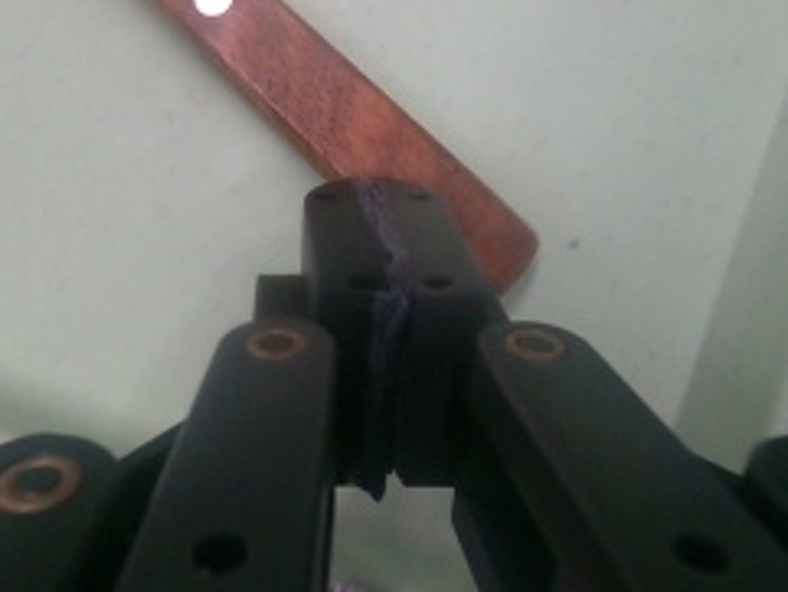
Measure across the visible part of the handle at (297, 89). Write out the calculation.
Actual span ≈ 1.5 cm
Opposite edges: (269, 122), (334, 49)
Span in pixels = √((334 - 269)² + (122 - 49)²) = 98 px
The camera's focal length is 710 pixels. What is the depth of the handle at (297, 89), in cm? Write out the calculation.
Distance from the camera = focal length · actual span / span in pixels = 710 · 1.5 / 98 = 10.9 cm
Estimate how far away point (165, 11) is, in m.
0.115
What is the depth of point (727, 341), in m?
0.108
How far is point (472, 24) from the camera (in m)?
0.114
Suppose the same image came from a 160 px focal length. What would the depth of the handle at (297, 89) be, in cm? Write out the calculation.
Distance from the camera = focal length · actual span / span in pixels = 160 · 1.5 / 98 = 2.4 cm
